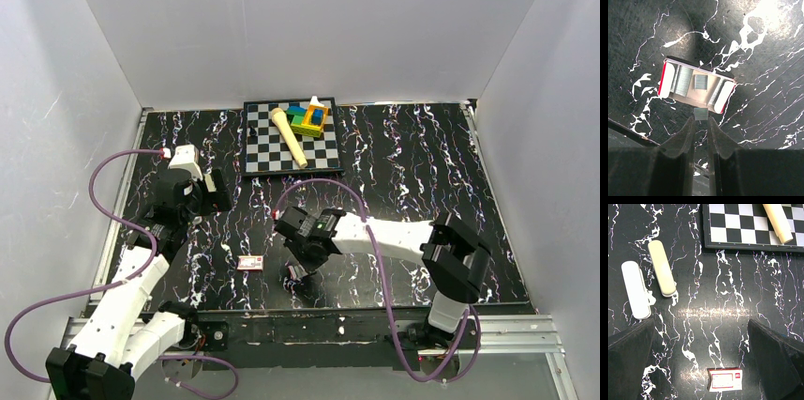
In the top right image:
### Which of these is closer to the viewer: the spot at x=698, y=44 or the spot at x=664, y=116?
The spot at x=698, y=44.

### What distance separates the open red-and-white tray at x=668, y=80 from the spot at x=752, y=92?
8.7 cm.

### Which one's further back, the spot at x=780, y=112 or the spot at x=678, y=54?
The spot at x=780, y=112.

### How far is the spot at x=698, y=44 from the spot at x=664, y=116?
9.3 cm.

